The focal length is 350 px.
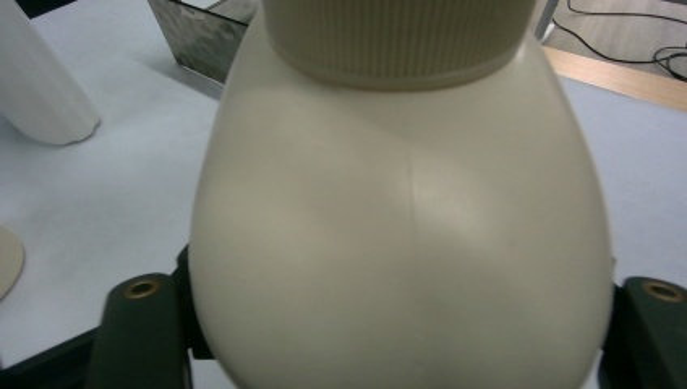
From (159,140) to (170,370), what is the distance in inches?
11.33

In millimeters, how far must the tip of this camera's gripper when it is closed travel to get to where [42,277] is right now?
238

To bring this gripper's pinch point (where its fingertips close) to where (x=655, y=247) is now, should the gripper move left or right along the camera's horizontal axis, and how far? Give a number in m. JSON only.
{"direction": "right", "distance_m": 0.196}

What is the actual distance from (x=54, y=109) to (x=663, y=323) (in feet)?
1.223

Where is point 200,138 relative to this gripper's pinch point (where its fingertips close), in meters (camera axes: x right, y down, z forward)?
(-0.131, -0.057, 0.189)

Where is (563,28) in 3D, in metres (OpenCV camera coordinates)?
(1.013, -0.765, 1.598)

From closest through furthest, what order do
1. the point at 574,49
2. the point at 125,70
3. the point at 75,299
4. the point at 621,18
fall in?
the point at 75,299
the point at 125,70
the point at 574,49
the point at 621,18

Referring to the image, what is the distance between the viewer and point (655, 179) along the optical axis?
0.860 ft

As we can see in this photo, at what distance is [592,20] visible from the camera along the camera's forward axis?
64.20 inches

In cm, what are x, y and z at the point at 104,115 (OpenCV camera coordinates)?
(-22.1, -7.4, 32.4)

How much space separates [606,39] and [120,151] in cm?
194.3

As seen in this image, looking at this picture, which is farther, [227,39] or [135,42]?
[135,42]

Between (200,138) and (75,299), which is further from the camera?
(200,138)

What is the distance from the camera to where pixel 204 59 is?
33.2 centimetres

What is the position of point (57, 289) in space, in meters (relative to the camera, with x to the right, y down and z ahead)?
(-0.181, 0.060, 0.222)

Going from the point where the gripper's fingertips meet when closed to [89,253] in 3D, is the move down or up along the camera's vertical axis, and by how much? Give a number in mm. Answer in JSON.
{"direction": "down", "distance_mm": 31}

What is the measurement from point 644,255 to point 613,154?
91mm

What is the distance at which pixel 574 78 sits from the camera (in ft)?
1.195

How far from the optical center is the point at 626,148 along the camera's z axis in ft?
0.925

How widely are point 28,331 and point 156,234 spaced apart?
0.086 meters

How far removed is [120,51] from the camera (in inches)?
15.49

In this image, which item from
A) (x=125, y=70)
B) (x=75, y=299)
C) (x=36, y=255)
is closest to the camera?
(x=75, y=299)

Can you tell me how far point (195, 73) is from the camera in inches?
14.16

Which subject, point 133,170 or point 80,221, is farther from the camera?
point 133,170

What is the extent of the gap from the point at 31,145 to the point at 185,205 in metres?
0.169

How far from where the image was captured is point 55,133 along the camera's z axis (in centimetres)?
29.1

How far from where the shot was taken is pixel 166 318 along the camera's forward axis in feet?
0.219
